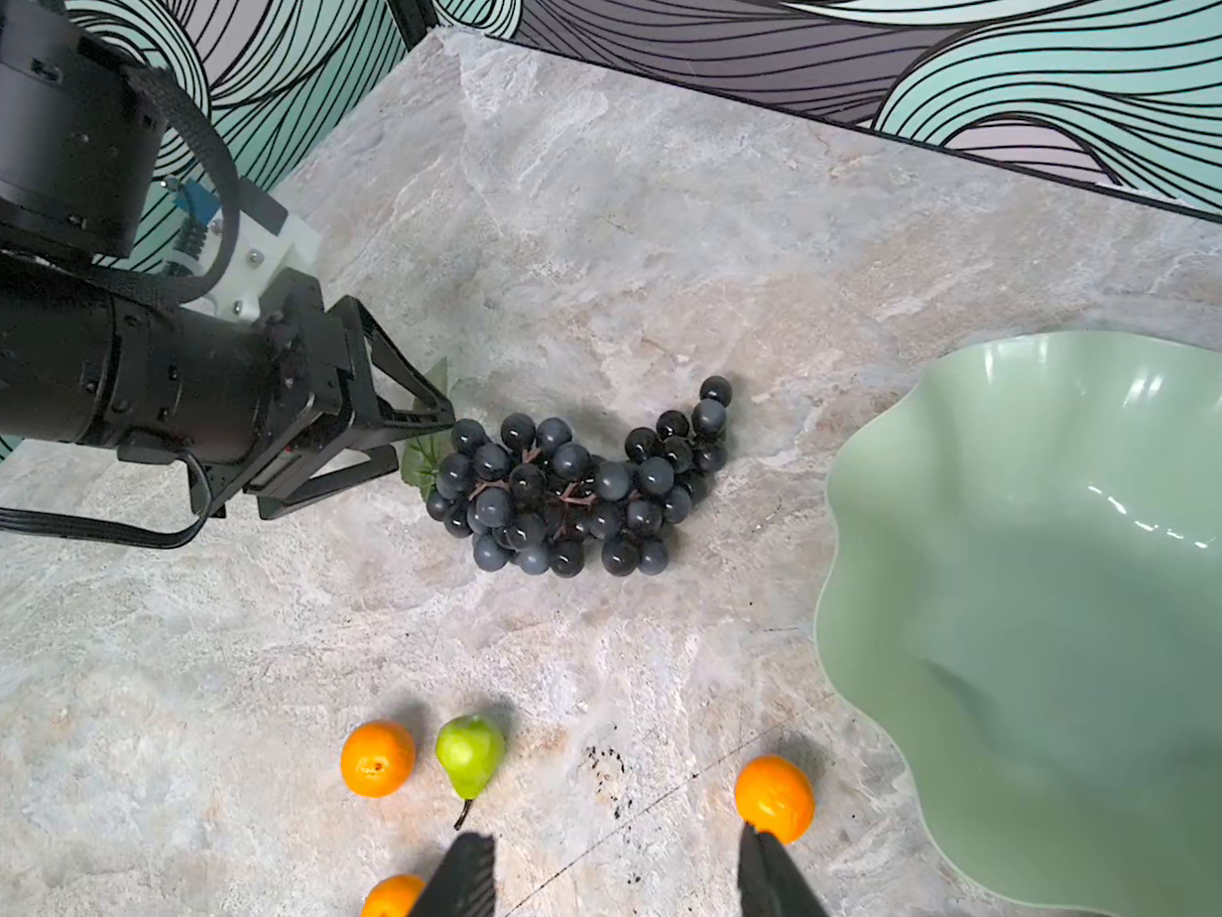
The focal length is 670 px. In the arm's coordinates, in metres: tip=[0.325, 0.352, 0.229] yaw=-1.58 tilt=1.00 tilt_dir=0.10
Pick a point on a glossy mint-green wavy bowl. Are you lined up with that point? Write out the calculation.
Glossy mint-green wavy bowl: at (1174, 621)
Spot straight below the gripper: (687, 885)
Error right in the image ≈ 0.222 m
Error up in the image ≈ 0.093 m
Image right, in the arm's axes = (cos(yaw), sin(yaw)) = (cos(-1.58), sin(-1.58)) = (-0.009, -1.000)
Image up, in the arm's axes = (-sin(yaw), cos(yaw)) = (1.000, -0.009)
Move = error right × image right + error up × image up = 0.222 × (-0.009, -1.000) + 0.093 × (1.000, -0.009) = (0.091, -0.223) m
New position = tip + move = (0.325, 0.352) + (0.091, -0.223) = (0.416, 0.129) m
Length of the move = √(0.091² + (-0.223)²) = 0.241 m
Lined up (within 0.02 m)? 0.241 ≥ 0.02, so no
